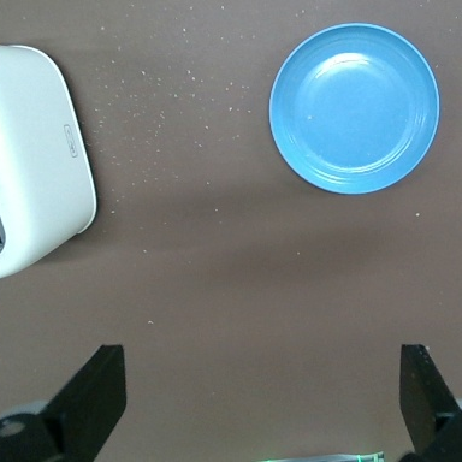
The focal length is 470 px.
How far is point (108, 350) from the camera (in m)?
0.143
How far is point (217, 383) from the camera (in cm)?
64.1
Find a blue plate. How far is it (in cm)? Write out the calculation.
Pixel: (355, 95)
Endpoints: (354, 24), (354, 193)
Span in pixels = 193 - 24 = 169 px
Physical span: about 19.5 cm
Depth = focal length * physical span / span in pixels = 470 * 19.5 / 169 = 54.2 cm
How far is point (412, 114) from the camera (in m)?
0.554
